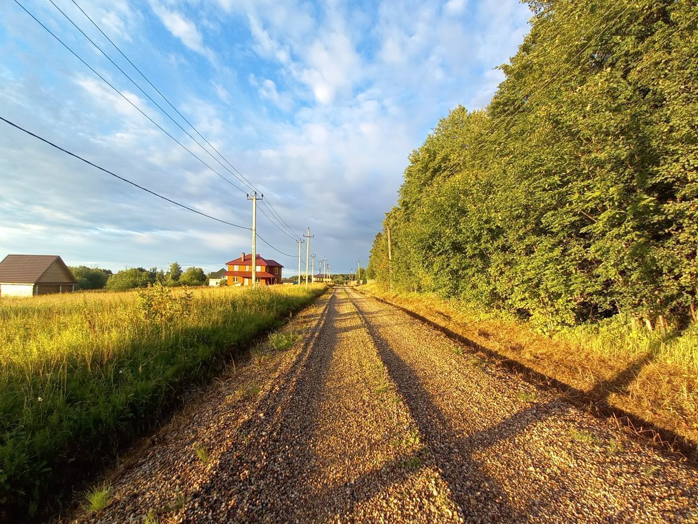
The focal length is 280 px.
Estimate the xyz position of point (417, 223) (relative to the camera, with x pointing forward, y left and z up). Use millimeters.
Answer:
(14924, -3632, 1997)

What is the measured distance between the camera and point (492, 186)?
9.16 m

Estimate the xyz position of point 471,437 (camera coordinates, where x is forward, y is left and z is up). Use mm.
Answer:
(3181, -1371, -1974)

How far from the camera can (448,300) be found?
13664mm

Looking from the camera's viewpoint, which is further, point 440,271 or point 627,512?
point 440,271

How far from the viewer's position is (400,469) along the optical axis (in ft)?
8.62

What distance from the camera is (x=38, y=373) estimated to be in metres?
3.83

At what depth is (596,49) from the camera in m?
6.67

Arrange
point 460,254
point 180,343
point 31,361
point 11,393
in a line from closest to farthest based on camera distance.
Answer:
point 11,393 < point 31,361 < point 180,343 < point 460,254

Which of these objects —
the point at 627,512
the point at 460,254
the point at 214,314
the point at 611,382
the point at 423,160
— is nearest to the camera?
the point at 627,512

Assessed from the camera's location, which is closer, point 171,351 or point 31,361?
point 31,361

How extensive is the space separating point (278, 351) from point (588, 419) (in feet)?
19.3

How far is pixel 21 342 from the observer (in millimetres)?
4672

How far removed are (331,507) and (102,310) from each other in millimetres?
8707

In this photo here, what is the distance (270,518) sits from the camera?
6.95ft

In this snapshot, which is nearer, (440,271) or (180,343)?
(180,343)

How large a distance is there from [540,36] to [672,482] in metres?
12.6

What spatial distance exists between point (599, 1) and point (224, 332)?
11929 millimetres

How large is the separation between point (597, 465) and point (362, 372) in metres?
3.39

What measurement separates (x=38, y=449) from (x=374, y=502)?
10.8ft

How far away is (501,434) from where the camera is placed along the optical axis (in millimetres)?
3239

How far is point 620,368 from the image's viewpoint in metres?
5.15

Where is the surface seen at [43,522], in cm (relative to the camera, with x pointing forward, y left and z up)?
(234, 265, -226)
